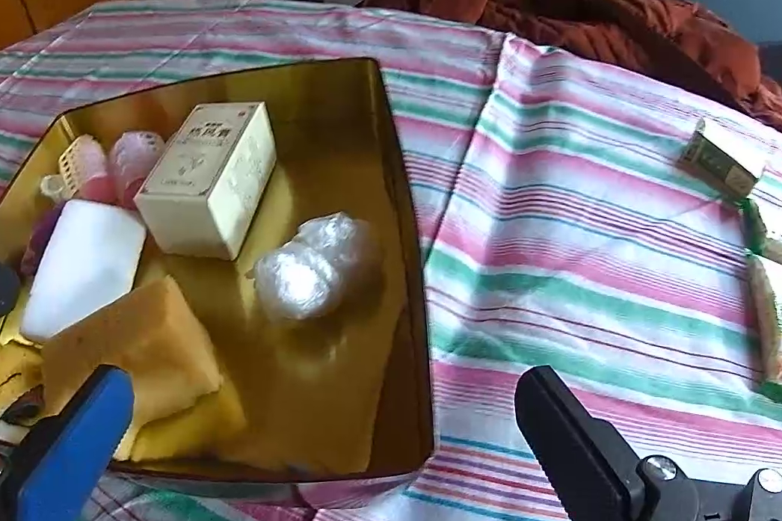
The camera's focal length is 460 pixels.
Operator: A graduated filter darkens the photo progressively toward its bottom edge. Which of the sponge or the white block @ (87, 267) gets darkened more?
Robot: the sponge
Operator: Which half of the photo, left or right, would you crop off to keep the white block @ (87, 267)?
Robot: right
